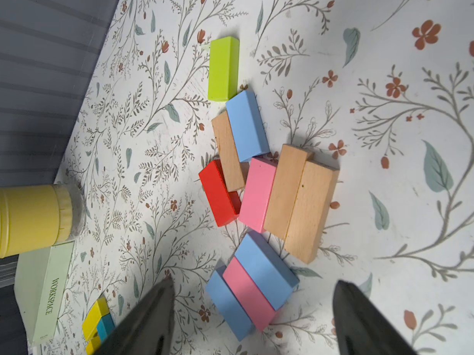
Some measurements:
> Along the line the hand is pointing, how far ahead of the fingertips does the pink block at (259, 309) lie (inches)?
3.5 inches
> Right or left: which way to slide the gripper toward the crosswise yellow block at (223, 47)?
left
> Need depth of the crosswise yellow block at (223, 47) from the camera. (in inches)
10.5 inches
> How far up or down in the gripper frame must the TCP shift to be aligned with the crosswise yellow block at (223, 47) (inches)?
up 2.2 inches
